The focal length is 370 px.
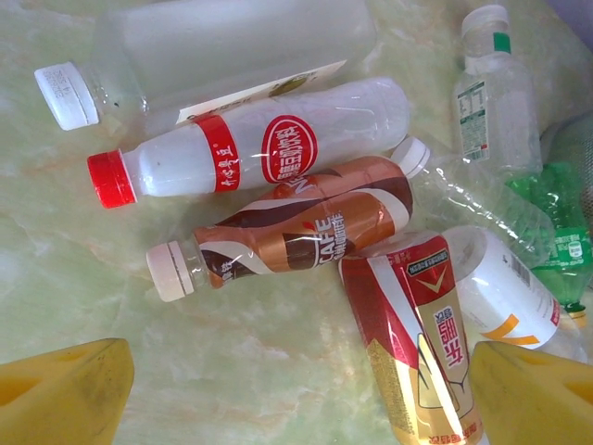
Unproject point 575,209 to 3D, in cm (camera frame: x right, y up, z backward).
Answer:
(26.3, 1.2, -33.9)

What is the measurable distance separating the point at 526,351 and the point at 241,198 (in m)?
0.196

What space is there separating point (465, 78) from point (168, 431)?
37.8cm

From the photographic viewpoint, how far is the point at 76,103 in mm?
175

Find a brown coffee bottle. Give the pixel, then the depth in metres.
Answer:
(296, 232), 0.207 metres

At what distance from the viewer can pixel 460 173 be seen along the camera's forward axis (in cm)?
29.6

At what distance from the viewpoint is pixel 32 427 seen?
0.198ft

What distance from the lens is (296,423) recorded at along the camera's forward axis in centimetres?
24.7

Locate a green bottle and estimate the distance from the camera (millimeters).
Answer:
(560, 232), 331 millimeters

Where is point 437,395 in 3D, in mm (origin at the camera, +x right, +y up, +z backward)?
(89, -109, -228)

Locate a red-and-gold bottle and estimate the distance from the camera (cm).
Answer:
(417, 334), 22.5 cm

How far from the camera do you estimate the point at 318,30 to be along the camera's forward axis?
0.772ft

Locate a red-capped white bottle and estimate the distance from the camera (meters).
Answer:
[278,148], 0.211 meters

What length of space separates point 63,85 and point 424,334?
239mm

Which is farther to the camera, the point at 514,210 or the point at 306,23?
the point at 514,210

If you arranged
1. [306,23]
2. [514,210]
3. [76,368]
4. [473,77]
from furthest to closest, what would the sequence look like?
[473,77] → [514,210] → [306,23] → [76,368]

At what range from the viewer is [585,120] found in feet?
1.267

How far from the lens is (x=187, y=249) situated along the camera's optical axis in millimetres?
201

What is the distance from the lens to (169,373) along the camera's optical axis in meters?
0.215

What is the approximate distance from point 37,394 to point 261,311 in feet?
0.613

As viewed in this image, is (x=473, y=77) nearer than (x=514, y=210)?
No
